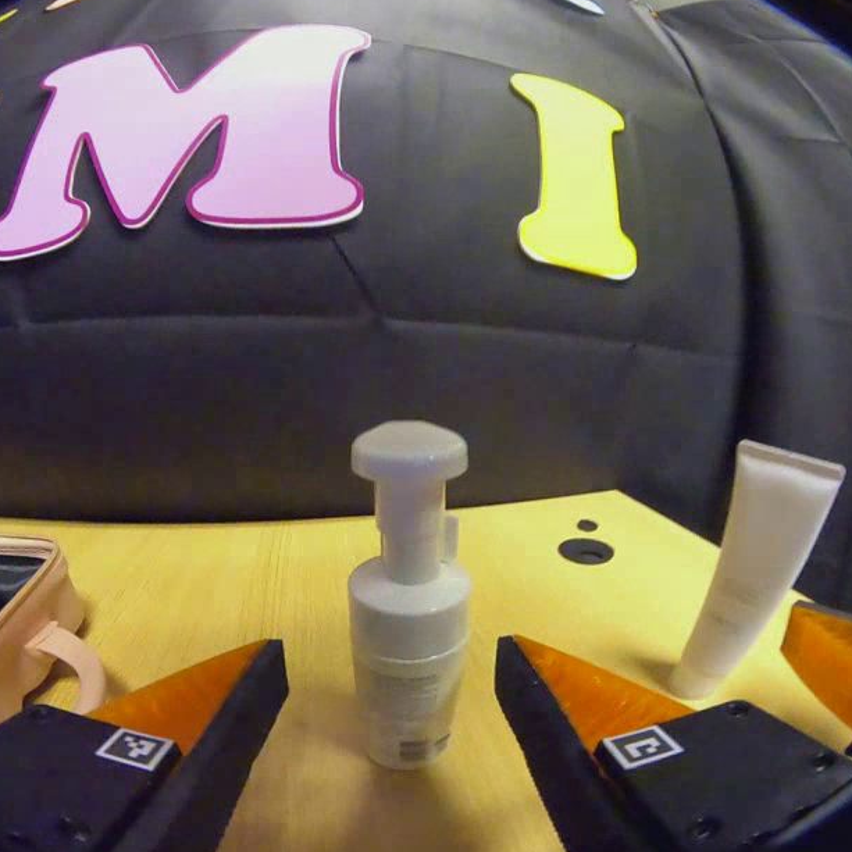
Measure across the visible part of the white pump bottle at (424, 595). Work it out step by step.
Actual size ≈ 3.5 cm
Endpoints: (350, 595), (467, 595)
Size in pixels = 467 − 350 = 117 px
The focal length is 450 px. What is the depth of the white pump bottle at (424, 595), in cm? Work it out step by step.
Depth = focal length × actual size ÷ size in pixels = 450 × 3.5 ÷ 117 = 13.5 cm
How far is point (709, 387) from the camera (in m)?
0.523
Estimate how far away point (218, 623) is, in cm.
29.6
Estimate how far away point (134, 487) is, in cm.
42.4
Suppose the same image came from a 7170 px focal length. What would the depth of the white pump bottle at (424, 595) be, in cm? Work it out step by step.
Depth = focal length × actual size ÷ size in pixels = 7170 × 3.5 ÷ 117 = 214.5 cm
